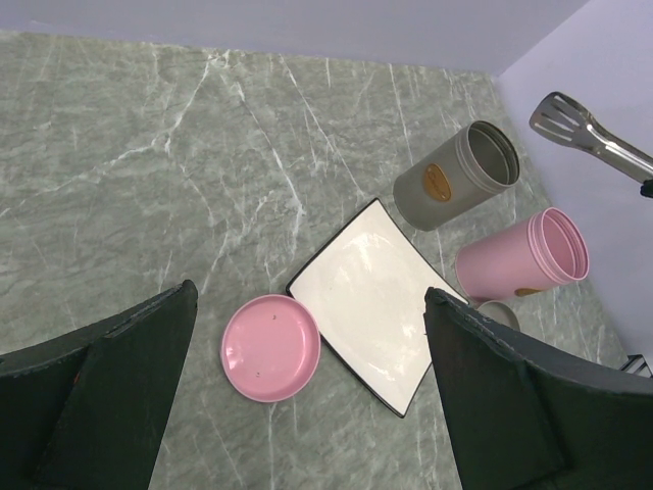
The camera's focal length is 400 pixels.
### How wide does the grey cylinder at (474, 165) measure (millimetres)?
95

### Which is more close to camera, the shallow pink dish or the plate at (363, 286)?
shallow pink dish

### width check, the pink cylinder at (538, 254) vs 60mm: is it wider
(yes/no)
yes

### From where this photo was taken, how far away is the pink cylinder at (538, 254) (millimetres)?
530

